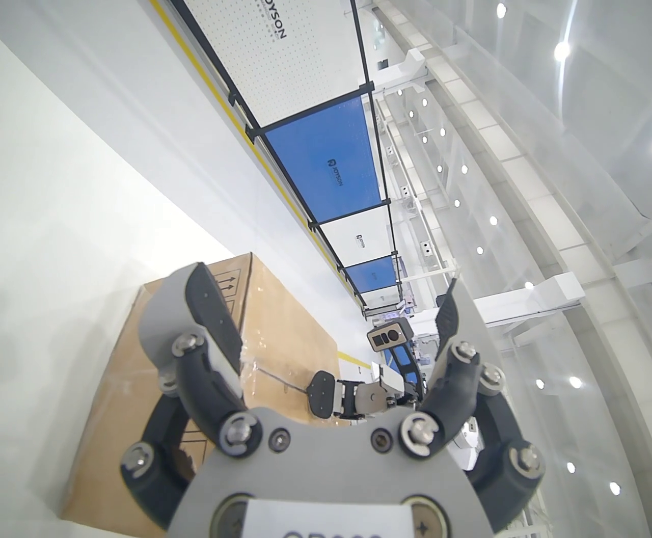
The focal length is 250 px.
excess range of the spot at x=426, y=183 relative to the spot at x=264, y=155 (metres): 6.85
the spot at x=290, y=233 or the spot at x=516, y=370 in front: spot at x=290, y=233
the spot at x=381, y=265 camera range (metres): 4.60
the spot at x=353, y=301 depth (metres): 5.29
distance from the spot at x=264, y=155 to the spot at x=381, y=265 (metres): 2.91
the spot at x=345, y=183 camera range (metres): 2.85
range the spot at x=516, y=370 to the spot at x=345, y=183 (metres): 9.27
